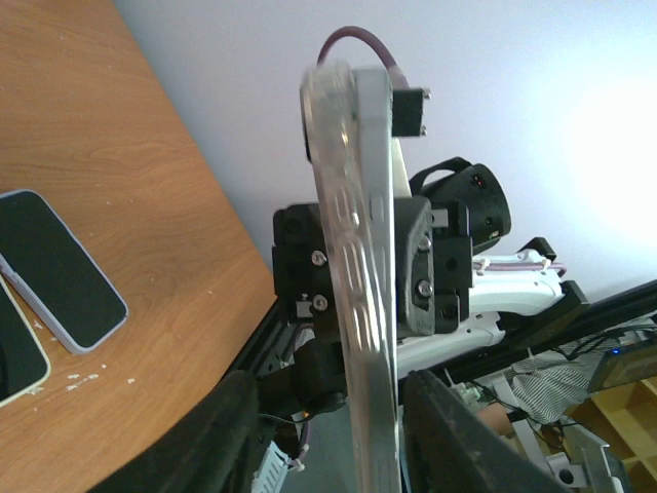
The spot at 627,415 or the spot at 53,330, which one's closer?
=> The spot at 53,330.
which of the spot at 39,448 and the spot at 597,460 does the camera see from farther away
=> The spot at 597,460.
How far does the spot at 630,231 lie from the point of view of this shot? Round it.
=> 71 centimeters.
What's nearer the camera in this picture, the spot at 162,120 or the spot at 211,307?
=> The spot at 211,307.
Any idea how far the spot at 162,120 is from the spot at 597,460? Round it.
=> 91 centimeters.
